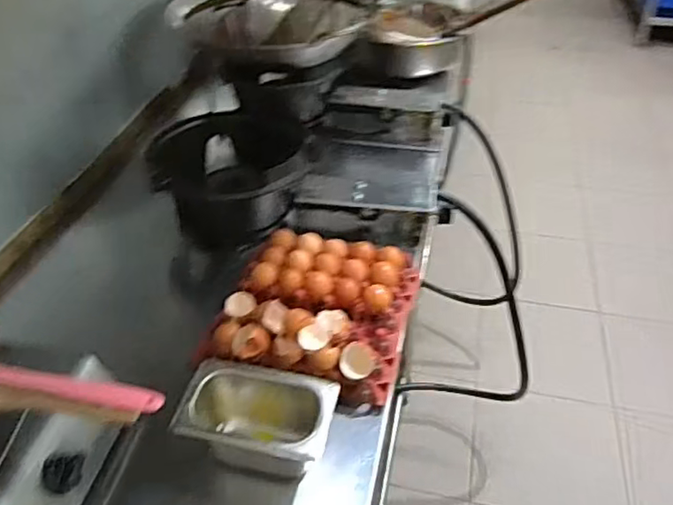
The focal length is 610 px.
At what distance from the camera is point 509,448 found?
1.753 m

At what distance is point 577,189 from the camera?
2548mm

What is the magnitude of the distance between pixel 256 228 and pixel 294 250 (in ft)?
0.456

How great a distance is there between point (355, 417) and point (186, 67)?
1093mm

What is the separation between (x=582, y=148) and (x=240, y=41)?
158.2 cm

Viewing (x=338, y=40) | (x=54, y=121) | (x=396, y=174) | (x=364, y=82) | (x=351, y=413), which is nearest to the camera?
(x=351, y=413)

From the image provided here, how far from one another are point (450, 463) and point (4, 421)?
4.003 ft

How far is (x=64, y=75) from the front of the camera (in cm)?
115.7

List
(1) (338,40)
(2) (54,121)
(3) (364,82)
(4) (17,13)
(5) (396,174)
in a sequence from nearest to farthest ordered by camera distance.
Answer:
(4) (17,13) → (2) (54,121) → (1) (338,40) → (5) (396,174) → (3) (364,82)

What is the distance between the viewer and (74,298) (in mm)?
1155

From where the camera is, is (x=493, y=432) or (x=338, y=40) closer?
(x=338, y=40)

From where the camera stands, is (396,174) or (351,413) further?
(396,174)

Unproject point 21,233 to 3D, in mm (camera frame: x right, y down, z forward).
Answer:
(-578, -34, 1089)

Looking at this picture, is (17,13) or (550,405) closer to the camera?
(17,13)

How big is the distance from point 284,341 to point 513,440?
117.1cm

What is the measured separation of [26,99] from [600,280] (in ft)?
6.207

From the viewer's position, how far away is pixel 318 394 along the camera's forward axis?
74.3 centimetres

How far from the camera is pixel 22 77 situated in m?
1.067

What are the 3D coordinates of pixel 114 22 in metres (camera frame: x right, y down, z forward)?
(-0.471, -0.488, 1.266)

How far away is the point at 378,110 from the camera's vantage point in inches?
55.71

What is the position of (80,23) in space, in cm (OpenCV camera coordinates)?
(-50.6, -45.4, 117.8)

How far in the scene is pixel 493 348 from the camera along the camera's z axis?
199.4 centimetres

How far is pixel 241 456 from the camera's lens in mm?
750
